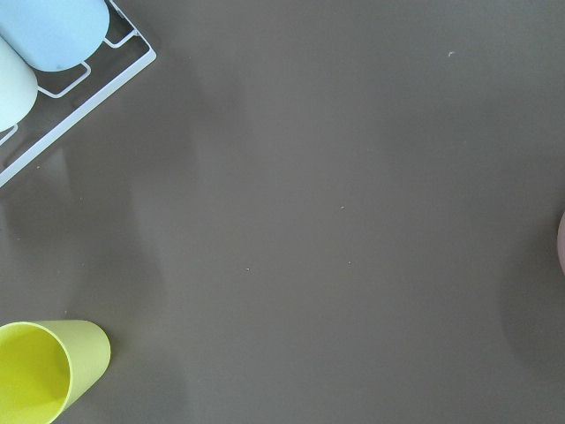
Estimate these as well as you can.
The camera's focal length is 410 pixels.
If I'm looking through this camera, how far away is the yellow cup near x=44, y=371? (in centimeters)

Roughly 34.1 centimeters.

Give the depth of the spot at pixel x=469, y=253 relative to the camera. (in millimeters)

Roughly 359 millimeters.

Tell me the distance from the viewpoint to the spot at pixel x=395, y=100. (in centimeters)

Roughly 37.5 centimeters.

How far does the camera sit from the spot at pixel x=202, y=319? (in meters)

Roughly 0.361 meters.

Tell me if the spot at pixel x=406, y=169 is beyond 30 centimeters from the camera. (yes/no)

Yes.

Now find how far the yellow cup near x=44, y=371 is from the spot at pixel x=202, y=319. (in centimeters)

Roughly 13.5 centimeters.

